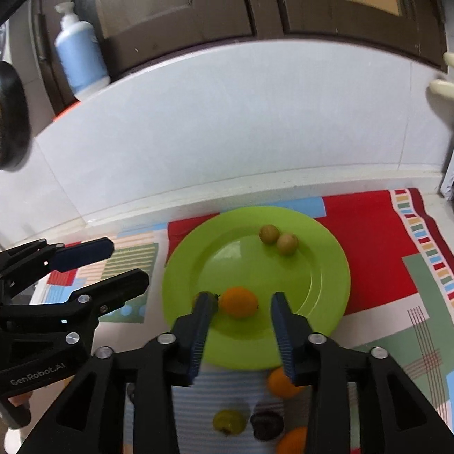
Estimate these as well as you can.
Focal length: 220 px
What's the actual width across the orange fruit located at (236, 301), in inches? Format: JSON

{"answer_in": 1.5}

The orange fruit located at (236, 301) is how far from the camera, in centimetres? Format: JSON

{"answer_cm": 20.6}

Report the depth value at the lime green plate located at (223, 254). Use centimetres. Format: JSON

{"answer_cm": 28.2}

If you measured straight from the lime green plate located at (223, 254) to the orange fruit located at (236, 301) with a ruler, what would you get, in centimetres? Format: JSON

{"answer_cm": 8.9}

